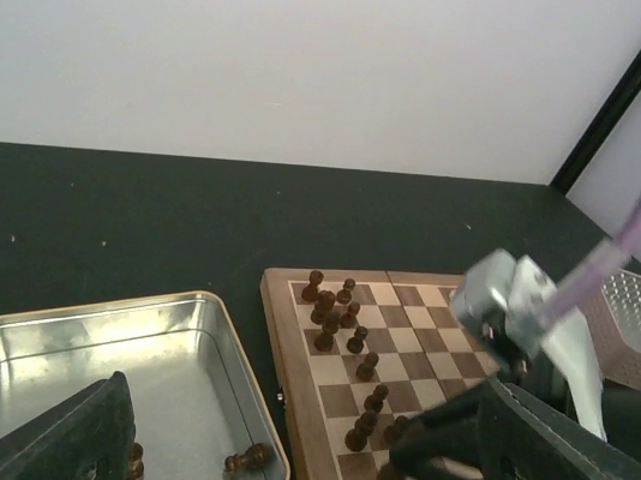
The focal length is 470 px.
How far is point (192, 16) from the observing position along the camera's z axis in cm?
58.6

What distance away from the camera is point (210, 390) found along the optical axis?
1.282 feet

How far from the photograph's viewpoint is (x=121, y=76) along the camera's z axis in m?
0.607

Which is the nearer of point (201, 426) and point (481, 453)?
point (481, 453)

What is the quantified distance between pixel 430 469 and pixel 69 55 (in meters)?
0.603

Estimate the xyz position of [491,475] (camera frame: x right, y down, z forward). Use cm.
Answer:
(3.2, 4.4, 8.8)

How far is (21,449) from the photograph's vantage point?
0.061 m

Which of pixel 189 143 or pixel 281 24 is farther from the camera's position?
pixel 189 143

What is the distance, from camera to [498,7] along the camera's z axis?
70.9cm

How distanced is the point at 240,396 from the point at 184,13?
0.470m

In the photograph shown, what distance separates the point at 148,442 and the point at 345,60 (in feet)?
1.844

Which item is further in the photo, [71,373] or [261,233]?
[261,233]

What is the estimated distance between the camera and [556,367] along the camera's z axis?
0.191m

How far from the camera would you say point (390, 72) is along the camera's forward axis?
72.6cm

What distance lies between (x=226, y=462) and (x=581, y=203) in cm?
90.5

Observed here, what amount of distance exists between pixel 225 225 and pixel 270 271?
11.2 centimetres

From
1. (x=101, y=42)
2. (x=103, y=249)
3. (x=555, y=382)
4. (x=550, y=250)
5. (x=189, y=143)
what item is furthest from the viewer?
(x=550, y=250)

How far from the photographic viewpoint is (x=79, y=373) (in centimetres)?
36.8

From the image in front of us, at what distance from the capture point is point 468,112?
0.824 m

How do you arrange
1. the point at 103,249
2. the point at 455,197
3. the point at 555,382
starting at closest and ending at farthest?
the point at 555,382
the point at 103,249
the point at 455,197

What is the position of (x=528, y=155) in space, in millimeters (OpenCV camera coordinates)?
(411, -167, 942)

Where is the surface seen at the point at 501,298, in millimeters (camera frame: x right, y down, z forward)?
(72, 23, 189)

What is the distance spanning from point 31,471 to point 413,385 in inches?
15.64
